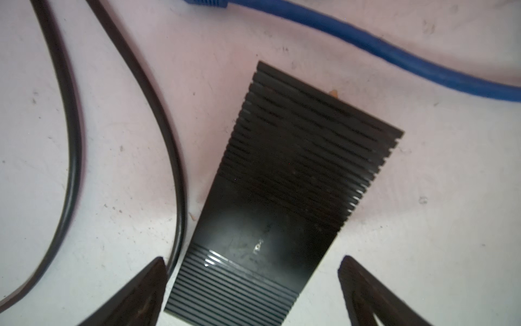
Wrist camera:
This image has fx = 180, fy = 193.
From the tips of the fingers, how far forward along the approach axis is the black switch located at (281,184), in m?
0.011 metres.
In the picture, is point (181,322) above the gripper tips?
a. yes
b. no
b.
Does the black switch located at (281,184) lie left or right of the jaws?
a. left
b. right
b.
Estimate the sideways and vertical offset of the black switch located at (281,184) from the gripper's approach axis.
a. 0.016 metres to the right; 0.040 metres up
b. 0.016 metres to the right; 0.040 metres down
a.
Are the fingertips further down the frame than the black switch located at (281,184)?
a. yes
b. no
a.
